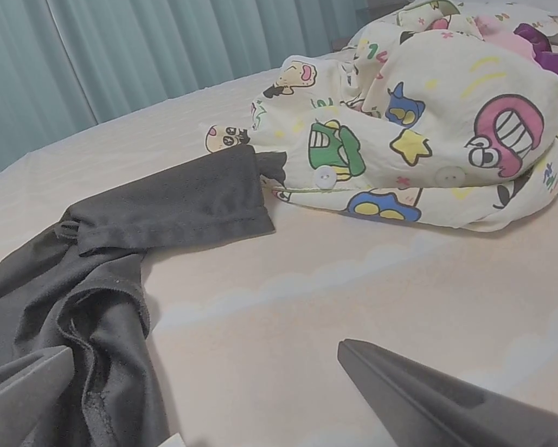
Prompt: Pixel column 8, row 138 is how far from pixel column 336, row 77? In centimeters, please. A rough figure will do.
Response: My estimate is 192 centimeters.

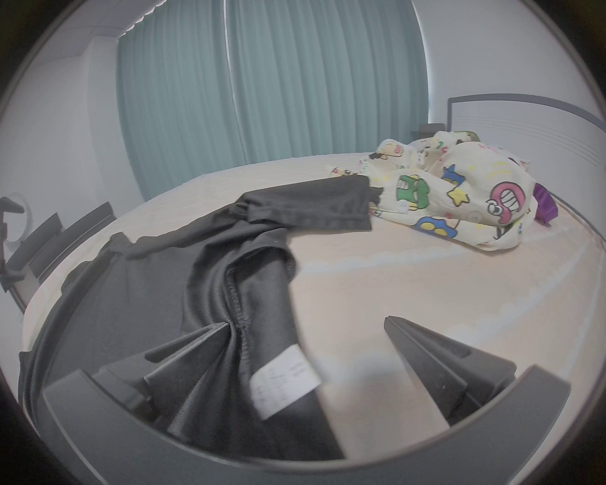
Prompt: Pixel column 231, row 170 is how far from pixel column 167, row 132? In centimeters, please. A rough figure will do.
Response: My estimate is 127 centimeters.

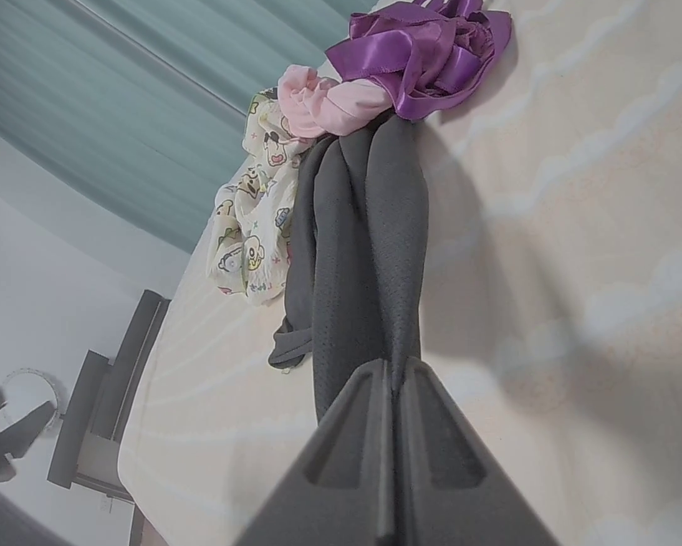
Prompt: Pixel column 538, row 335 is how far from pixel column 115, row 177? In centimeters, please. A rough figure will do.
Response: My estimate is 288 centimeters.

